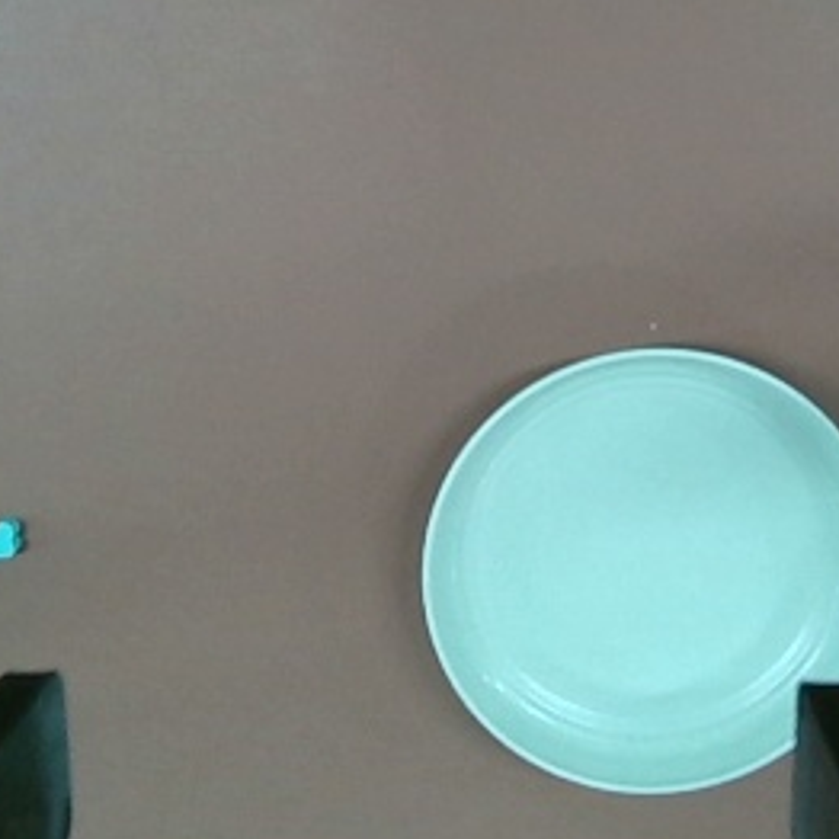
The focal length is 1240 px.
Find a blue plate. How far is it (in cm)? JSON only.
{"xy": [654, 549], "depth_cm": 54.4}
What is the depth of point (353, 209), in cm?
52.6
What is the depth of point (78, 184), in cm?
52.3
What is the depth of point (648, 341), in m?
0.535
